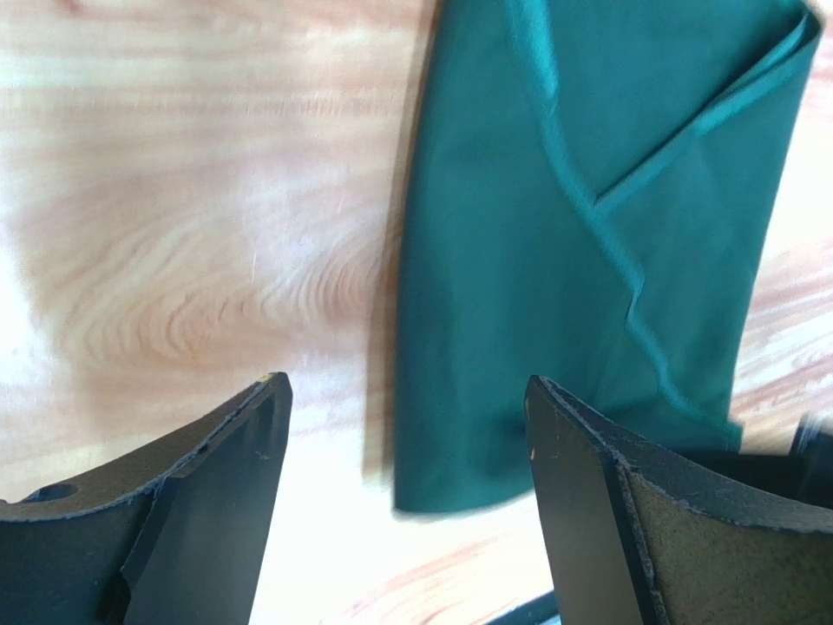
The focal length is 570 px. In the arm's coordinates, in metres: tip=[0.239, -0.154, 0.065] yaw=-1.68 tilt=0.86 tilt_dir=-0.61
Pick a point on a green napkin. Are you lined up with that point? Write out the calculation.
Green napkin: at (612, 107)
Spot straight below the gripper: (326, 349)
Offset right in the image ≈ 0.134 m
Offset up in the image ≈ 0.098 m
Image right, in the arm's axes = (cos(yaw), sin(yaw)) = (cos(-1.68), sin(-1.68)) = (-0.109, -0.994)
Image up, in the arm's axes = (-sin(yaw), cos(yaw)) = (0.994, -0.109)
Move = offset right * image right + offset up * image up = 0.134 * (-0.109, -0.994) + 0.098 * (0.994, -0.109) = (0.083, -0.144) m
New position = tip + move = (0.239, -0.154) + (0.083, -0.144) = (0.322, -0.298) m
Length of the move = sqrt(0.083^2 + (-0.144)^2) = 0.166 m
Lined up (within 0.02 m)? 0.166 >= 0.02, so no
